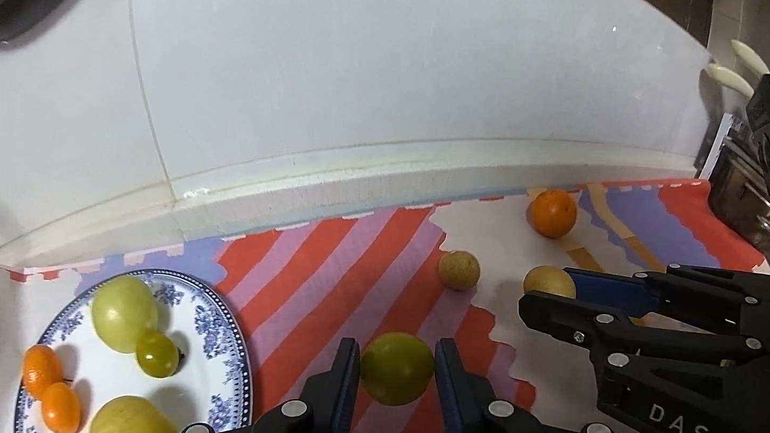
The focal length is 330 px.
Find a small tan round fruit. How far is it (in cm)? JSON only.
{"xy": [458, 269], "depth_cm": 21.0}
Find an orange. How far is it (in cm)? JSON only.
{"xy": [553, 208], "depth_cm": 24.7}
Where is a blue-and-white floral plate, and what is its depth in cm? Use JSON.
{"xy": [208, 389], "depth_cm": 15.0}
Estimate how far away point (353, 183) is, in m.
0.25
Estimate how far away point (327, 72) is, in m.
0.19
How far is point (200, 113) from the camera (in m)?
0.18
